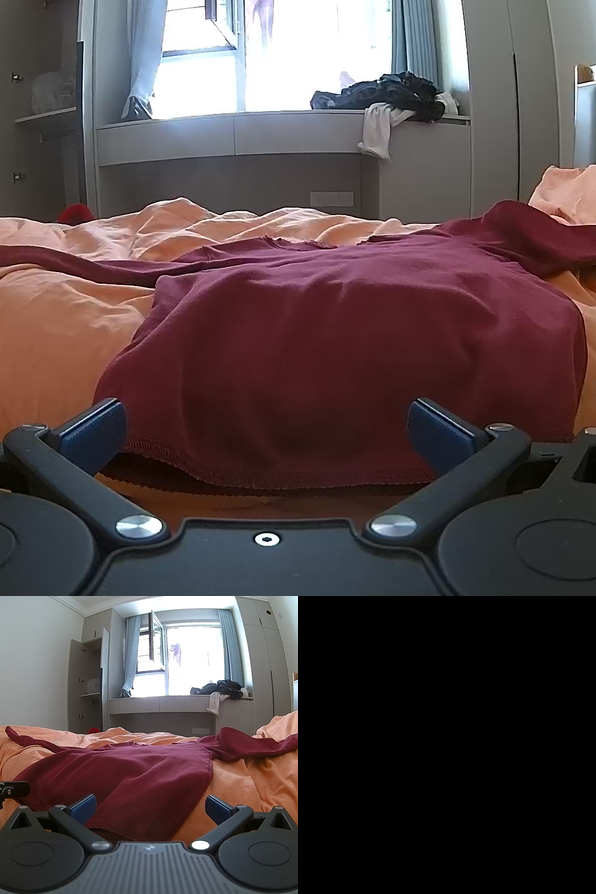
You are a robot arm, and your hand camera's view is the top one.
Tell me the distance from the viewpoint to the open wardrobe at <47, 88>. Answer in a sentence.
The distance from the camera to the open wardrobe at <47, 88> is 1.899 m.
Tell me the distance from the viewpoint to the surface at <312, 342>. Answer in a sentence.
The distance from the camera to the surface at <312, 342> is 0.283 m.
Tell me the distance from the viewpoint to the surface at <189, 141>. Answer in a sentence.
The distance from the camera to the surface at <189, 141> is 1.913 m.
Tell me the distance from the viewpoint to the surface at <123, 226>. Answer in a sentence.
The distance from the camera to the surface at <123, 226> is 0.915 m.
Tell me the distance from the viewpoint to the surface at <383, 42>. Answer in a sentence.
The distance from the camera to the surface at <383, 42> is 2.435 m.
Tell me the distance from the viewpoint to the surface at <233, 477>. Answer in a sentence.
The distance from the camera to the surface at <233, 477> is 0.232 m.
